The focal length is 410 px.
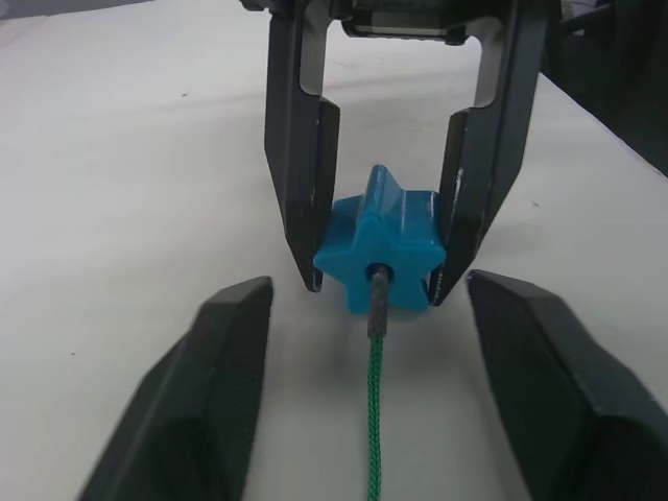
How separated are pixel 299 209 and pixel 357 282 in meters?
0.023

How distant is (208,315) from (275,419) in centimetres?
3.5

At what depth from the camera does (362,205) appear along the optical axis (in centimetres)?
9.5

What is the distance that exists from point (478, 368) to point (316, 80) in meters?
0.079

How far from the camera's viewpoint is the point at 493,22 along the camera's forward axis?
0.086 m

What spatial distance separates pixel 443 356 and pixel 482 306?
2.1 cm

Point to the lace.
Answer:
(374, 418)

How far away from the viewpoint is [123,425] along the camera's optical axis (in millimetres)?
61

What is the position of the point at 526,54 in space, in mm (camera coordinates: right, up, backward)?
(38, 39, -81)

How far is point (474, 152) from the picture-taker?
0.088 m

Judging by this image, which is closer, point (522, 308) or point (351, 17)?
point (522, 308)

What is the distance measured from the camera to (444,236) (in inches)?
3.78

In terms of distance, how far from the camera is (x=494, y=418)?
0.287 ft

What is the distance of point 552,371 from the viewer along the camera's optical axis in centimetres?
6.2

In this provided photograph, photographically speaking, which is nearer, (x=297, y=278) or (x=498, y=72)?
(x=498, y=72)

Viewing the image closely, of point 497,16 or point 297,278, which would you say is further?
point 297,278

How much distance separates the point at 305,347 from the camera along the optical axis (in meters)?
0.108

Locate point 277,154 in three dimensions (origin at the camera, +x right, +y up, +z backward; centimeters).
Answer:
(-1.4, 2.3, -9.8)
